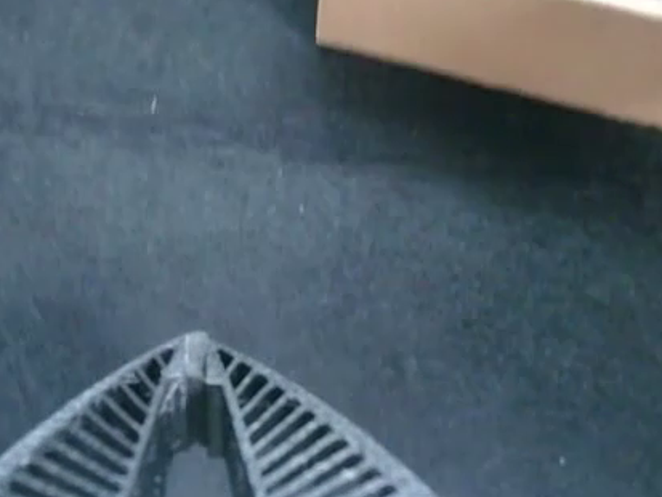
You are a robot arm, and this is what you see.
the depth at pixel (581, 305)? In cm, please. 18.1 centimeters
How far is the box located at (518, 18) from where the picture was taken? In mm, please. 178 millimeters
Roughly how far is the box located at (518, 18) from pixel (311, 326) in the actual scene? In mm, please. 89 millimeters
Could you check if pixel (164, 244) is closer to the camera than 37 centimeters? yes
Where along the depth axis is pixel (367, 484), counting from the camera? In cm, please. 9.1 centimeters
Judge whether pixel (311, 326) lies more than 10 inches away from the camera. no
